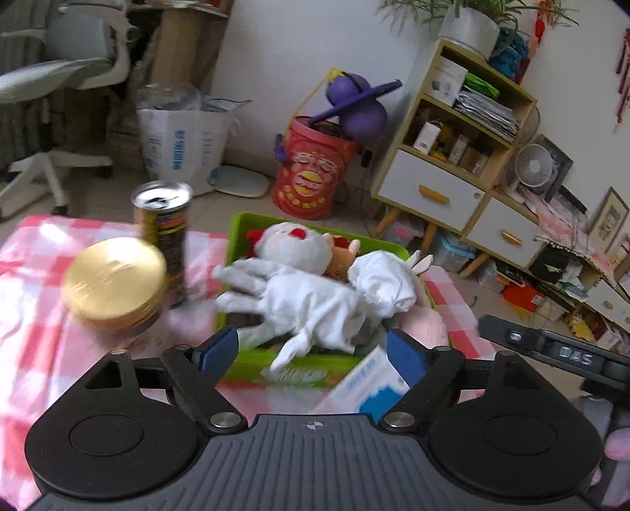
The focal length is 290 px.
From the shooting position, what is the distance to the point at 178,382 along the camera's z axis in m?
0.074

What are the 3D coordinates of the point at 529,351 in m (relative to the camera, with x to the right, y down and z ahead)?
(0.131, 0.052, 0.138)

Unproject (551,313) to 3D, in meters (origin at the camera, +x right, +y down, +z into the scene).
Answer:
(1.231, 0.248, 1.145)

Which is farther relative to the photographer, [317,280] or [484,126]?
[484,126]

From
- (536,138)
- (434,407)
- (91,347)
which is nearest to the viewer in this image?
(434,407)

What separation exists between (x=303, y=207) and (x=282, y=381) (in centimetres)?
87.9

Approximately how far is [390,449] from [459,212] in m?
1.063

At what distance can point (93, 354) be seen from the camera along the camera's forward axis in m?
0.219

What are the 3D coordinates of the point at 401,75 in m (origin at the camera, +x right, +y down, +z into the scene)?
(0.336, -0.730, 0.918)

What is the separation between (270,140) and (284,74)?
301 mm

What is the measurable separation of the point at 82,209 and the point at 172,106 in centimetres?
47.0

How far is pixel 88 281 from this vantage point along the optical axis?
0.164 metres

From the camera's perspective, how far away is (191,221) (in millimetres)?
916

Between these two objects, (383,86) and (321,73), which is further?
(321,73)

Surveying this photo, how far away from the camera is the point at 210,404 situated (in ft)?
0.214

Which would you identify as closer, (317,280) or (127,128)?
(317,280)

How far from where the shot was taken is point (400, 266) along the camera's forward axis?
28.9 centimetres

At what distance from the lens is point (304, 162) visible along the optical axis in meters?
0.974

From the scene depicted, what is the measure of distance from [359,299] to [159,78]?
3.691 ft

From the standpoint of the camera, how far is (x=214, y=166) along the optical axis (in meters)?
1.014

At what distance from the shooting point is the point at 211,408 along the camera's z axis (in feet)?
0.208

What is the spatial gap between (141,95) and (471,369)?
44.04 inches

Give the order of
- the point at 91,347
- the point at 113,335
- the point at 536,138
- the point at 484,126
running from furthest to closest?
1. the point at 536,138
2. the point at 484,126
3. the point at 91,347
4. the point at 113,335
